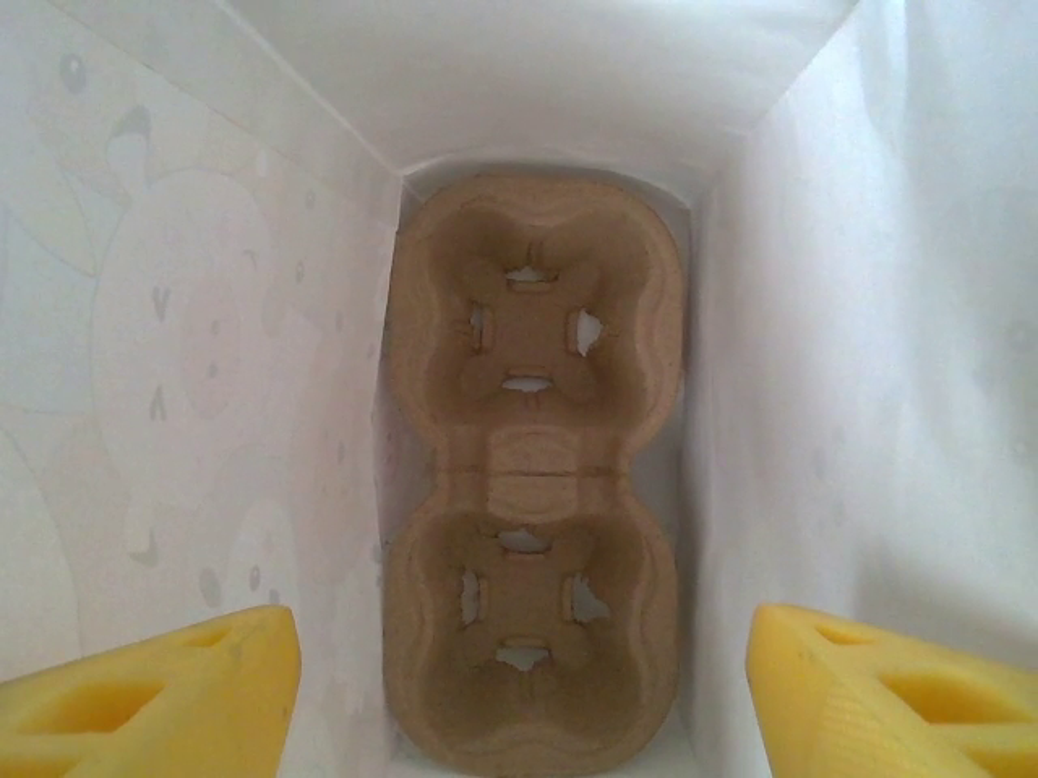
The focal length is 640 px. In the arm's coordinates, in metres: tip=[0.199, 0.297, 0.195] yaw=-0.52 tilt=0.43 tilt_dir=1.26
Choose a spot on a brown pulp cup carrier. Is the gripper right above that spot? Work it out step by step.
Brown pulp cup carrier: pixel (536, 414)
Going straight down, the gripper lands at: (556, 481)
Error right in the image ≈ -0.008 m
Error up in the image ≈ 0.024 m
Image right, in the arm's axes = (cos(yaw), sin(yaw)) = (cos(-0.52), sin(-0.52)) = (0.868, -0.497)
Image up, in the arm's axes = (-sin(yaw), cos(yaw)) = (0.497, 0.868)
Move = error right × image right + error up × image up = -0.008 × (0.868, -0.497) + 0.024 × (0.497, 0.868) = (0.005, 0.025) m
Target = tip + move = (0.199, 0.297) + (0.005, 0.025) = (0.204, 0.322) m
Length of the move = √(0.005² + 0.025²) = 0.025 m
Lined up (within 0.02 m)? 0.025 ≥ 0.02, so no
